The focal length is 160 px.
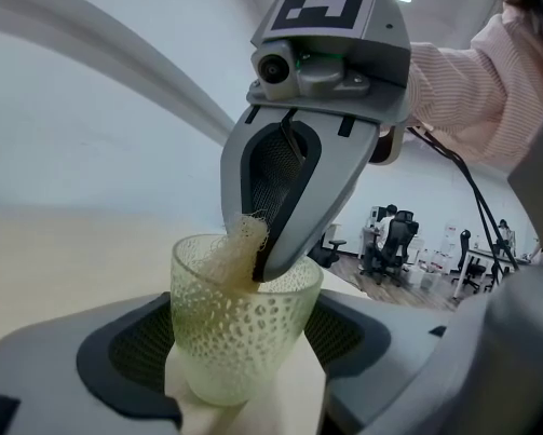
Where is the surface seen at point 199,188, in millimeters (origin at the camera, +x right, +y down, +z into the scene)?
(-502, -206, 1052)

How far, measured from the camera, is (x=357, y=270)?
8.111 ft

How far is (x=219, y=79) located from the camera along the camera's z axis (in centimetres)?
79.2

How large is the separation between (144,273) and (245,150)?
217 millimetres

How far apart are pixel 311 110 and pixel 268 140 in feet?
0.131

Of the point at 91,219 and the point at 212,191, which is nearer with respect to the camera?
the point at 91,219

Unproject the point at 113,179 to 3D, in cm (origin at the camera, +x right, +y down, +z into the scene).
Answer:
(-65.0, -15.8, 47.7)

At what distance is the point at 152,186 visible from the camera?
68.3 centimetres

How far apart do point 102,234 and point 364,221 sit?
3.762 meters

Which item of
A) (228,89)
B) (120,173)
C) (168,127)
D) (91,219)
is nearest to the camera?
(91,219)

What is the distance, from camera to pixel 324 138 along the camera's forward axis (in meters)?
0.104

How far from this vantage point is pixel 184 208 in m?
0.943

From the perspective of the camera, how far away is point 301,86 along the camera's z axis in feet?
0.348

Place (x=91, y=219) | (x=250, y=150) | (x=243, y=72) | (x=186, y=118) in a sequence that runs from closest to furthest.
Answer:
1. (x=250, y=150)
2. (x=91, y=219)
3. (x=186, y=118)
4. (x=243, y=72)

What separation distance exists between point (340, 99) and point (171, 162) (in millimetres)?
929

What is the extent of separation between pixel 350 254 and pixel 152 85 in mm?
3831

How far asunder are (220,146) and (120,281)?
1268mm

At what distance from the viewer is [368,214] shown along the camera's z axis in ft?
10.558

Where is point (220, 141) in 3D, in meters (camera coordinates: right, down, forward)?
(-0.393, -0.613, 1.187)

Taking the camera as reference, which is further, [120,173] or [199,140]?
[199,140]

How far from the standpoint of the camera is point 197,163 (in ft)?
3.214

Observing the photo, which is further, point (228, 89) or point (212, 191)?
point (212, 191)

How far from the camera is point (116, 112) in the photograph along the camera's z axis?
1.331 ft
